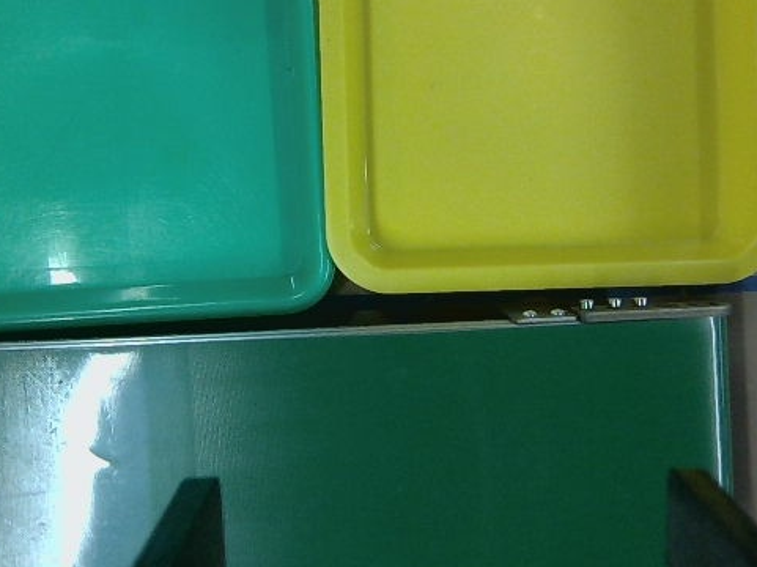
**If the camera-carrying gripper advances 26 inches, do the fingertips travel past the point even with the green tray seen at (101, 13)? Write 1 for yes and 0 for no.**
1

**Horizontally speaking, would a leftward step take the gripper toward the green tray seen at (101, 13)? Write 1 for yes and 0 for no.**
1

**Relative to the yellow tray seen at (548, 21), is the gripper positioned on the left or the right in this image?**
left

